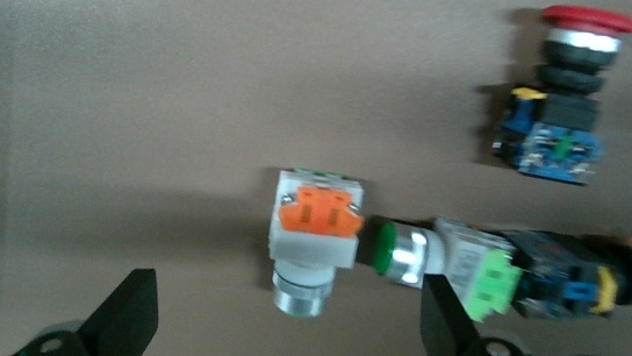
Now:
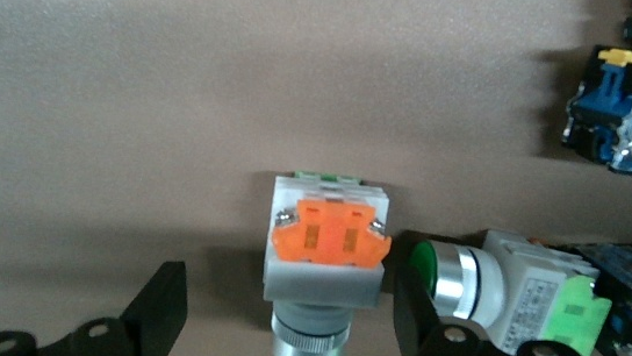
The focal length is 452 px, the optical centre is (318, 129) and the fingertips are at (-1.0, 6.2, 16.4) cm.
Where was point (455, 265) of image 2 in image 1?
[408, 239]
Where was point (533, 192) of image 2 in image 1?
[471, 189]
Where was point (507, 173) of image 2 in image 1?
[451, 174]
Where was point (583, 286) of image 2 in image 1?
[500, 257]
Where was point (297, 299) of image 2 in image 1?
[293, 259]
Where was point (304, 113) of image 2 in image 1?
[302, 124]
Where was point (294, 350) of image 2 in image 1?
[289, 297]
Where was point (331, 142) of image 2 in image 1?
[322, 146]
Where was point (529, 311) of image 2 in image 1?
[461, 273]
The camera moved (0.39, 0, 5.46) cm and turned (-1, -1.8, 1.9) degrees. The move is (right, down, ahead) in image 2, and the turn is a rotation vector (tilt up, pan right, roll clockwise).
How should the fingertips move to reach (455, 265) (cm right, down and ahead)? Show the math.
In image 1: (408, 239)
Lens distortion: small
With the camera's turn undone = (408, 239) rotated by (1, 1.8, -1.9) degrees = (426, 228)
Disparity in y = 228 - 265 = -37 px
Pixels from centre = 228 - 129 = 99 px
Depth = (focal length * move down - pixels from centre * move ahead) / disparity = (452 * 0 - 99 * 5.46) / (-37) = (0 - 540.54) / (-37) = -540.54 / (-37) = 14.6 cm
Right of the camera = (x - centre x) * depth / focal length = (455 - 318) * 14.6 / 452 = 4.4 cm
Down from the camera = (y - centre y) * depth / focal length = (265 - 129) * 14.6 / 452 = 4.4 cm
From the fingertips = (right, down, depth) - fingertips = (4.4, 4.4, 14.6) - (-1.0, 6.2, 16.4) = (5.4, -1.8, -1.8) cm
Would closing now pinch that exact spot? no
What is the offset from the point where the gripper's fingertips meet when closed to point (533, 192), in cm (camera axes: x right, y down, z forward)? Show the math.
In image 1: (471, 189)
Lens distortion: small
With the camera's turn undone = (471, 189) rotated by (1, 1.8, -1.9) degrees = (488, 176)
Disparity in x = 488 - 533 = -45 px
Pixels from centre = 488 - 318 = 170 px
Depth = (focal length * move right - pixels from centre * move ahead) / disparity = (452 * 0.39 - 170 * 5.46) / (-45) = (176.28 - 928.2) / (-45) = -751.92 / (-45) = 16.7 cm
Right of the camera = (x - centre x) * depth / focal length = (533 - 318) * 16.7 / 452 = 7.9 cm
Down from the camera = (y - centre y) * depth / focal length = (192 - 129) * 16.7 / 452 = 2.3 cm
From the fingertips = (right, down, depth) - fingertips = (7.9, 2.3, 16.7) - (-1.0, 6.2, 16.4) = (8.9, -3.9, 0.3) cm
Would closing now pinch that exact spot? no
